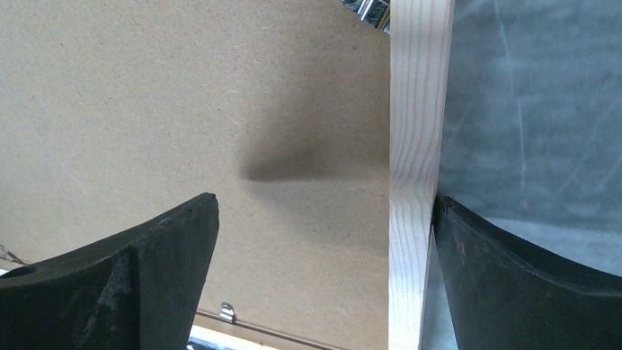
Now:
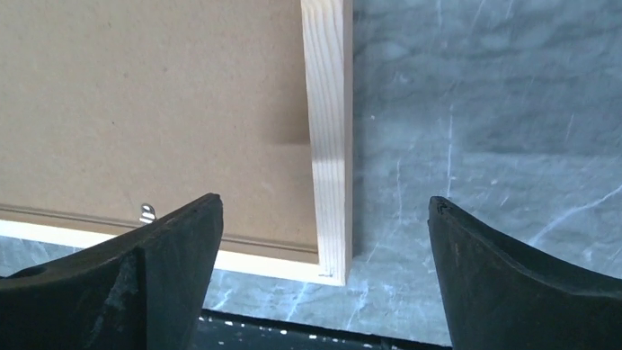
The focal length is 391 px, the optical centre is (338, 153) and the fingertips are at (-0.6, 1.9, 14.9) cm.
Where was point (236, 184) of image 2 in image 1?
[312, 304]
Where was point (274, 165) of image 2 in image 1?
[349, 296]
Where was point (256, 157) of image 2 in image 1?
[332, 288]
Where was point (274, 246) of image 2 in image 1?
out of view
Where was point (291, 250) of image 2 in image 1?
out of view
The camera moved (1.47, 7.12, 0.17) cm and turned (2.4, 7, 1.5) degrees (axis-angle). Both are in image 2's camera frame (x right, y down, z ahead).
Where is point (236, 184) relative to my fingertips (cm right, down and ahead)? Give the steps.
Match in image 1: (312, 304)
Lens distortion: small
Corrected for the turn = (312, 304) rotated by (-2.4, -7, -1.5) degrees = (267, 327)
Parallax in y = 327 - 184 = 143 px
Pixels from centre = 327 - 153 = 174 px
Depth = (focal length × move down - pixels from centre × move ahead) / parallax = (391 × 7.12 - 174 × 0.17) / 143 = (2783.92 - 29.58) / 143 = 2754.34 / 143 = 19.3 cm
Right of the camera = (x - centre x) × depth / focal length = (236 - 338) × 19.3 / 391 = -5.0 cm
Down from the camera = (y - centre y) × depth / focal length = (184 - 153) × 19.3 / 391 = 1.5 cm
From the fingertips = (right, down, depth) - fingertips = (-5.0, 1.5, 19.3) - (-0.6, 1.9, 14.9) = (-4.4, -0.4, 4.4) cm
Would the fingertips close on that exact spot? no
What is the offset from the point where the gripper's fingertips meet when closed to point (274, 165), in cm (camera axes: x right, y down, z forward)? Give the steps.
Match in image 1: (349, 296)
Lens distortion: small
Corrected for the turn = (349, 296) rotated by (-2.4, -7, -1.5) degrees = (305, 316)
Parallax in y = 316 - 165 = 151 px
Pixels from centre = 316 - 153 = 163 px
Depth = (focal length × move down - pixels from centre × move ahead) / parallax = (391 × 7.12 - 163 × 0.17) / 151 = (2783.92 - 27.71) / 151 = 2756.21 / 151 = 18.3 cm
Right of the camera = (x - centre x) × depth / focal length = (274 - 338) × 18.3 / 391 = -3.0 cm
Down from the camera = (y - centre y) × depth / focal length = (165 - 153) × 18.3 / 391 = 0.6 cm
From the fingertips = (right, down, depth) - fingertips = (-3.0, 0.6, 18.3) - (-0.6, 1.9, 14.9) = (-2.4, -1.3, 3.4) cm
Would the fingertips close on that exact spot? no
